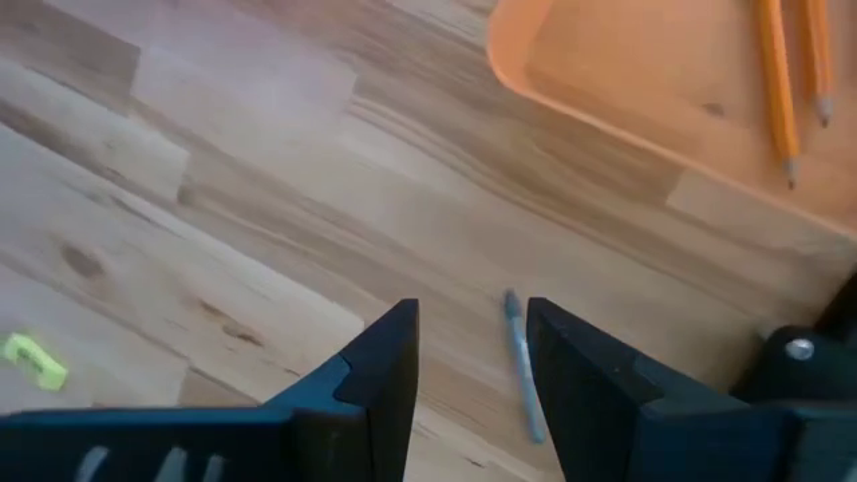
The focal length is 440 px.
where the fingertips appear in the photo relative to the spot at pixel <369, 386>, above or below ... above
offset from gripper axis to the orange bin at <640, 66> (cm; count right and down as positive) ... 8.6, -6.2
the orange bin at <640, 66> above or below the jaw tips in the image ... above
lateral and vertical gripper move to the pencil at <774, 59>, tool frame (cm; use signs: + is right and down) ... 13.7, -6.4
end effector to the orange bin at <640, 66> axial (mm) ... 125
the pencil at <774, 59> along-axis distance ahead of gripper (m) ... 0.109
